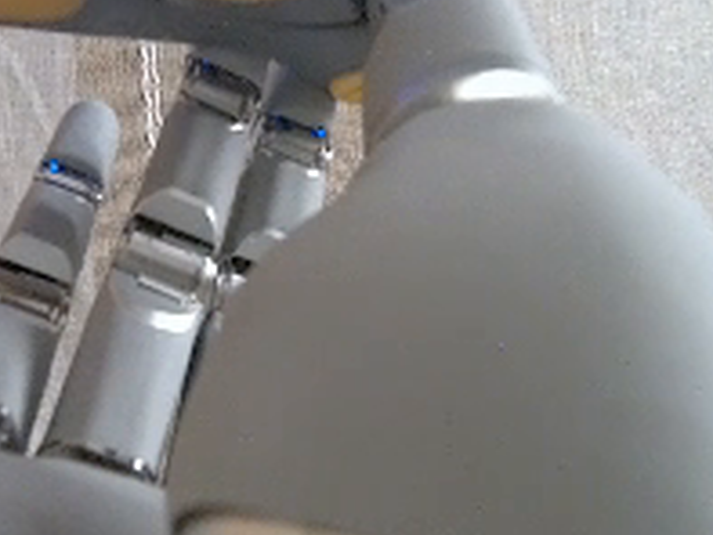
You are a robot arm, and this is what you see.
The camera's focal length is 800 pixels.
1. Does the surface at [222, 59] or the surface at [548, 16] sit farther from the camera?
the surface at [548, 16]
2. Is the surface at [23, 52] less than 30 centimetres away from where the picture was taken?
no
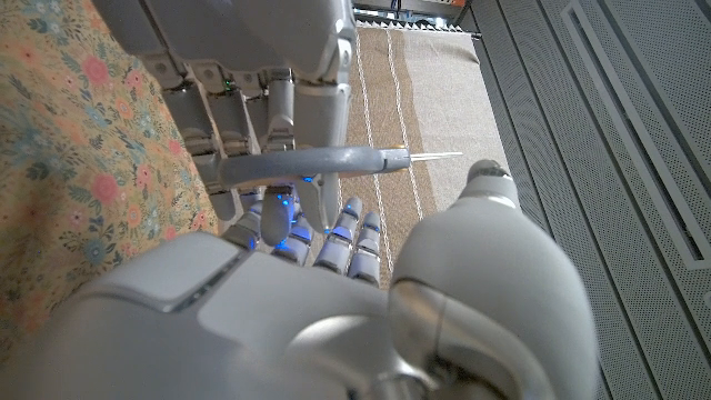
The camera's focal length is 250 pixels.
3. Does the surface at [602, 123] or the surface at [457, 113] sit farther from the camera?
the surface at [602, 123]
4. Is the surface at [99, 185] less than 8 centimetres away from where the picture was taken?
no
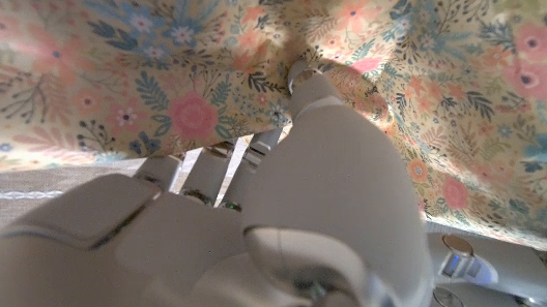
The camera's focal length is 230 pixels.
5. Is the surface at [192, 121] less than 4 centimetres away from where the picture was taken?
no
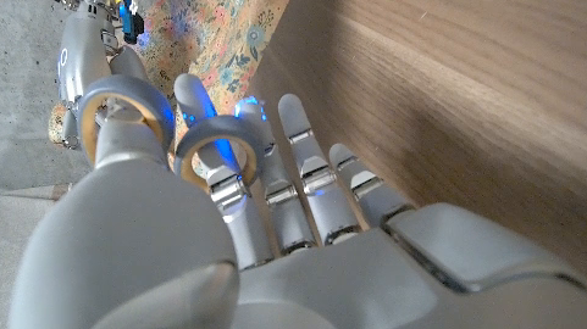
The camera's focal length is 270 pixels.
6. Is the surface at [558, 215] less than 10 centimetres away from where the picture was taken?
no
